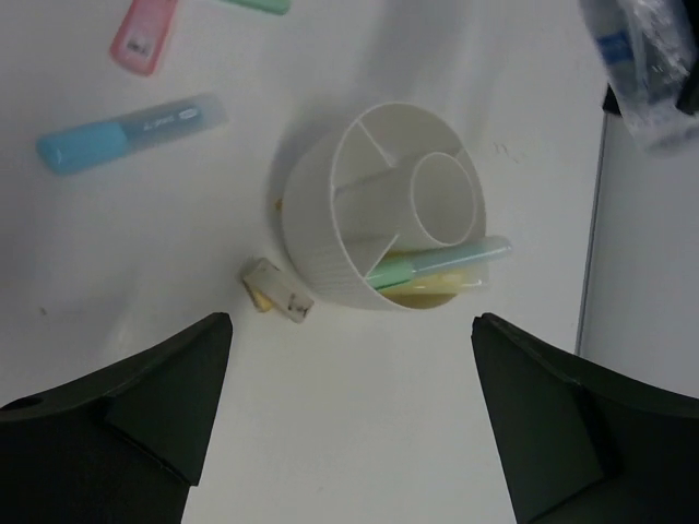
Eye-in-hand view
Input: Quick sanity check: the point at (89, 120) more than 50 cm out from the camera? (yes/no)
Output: No
